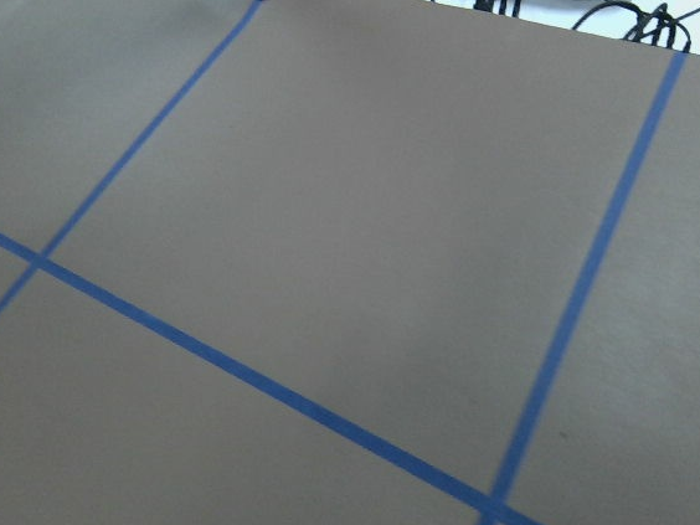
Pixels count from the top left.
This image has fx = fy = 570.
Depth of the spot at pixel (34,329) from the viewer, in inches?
About 17.3 in.
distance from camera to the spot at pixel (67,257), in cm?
Maybe 47.1 cm.
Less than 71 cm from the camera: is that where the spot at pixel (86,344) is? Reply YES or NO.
YES
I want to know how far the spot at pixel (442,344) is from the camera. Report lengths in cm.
Roughly 38.4 cm.
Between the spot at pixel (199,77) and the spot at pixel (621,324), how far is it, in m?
roughly 0.434 m
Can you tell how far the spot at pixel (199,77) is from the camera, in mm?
I'd say 560 mm.
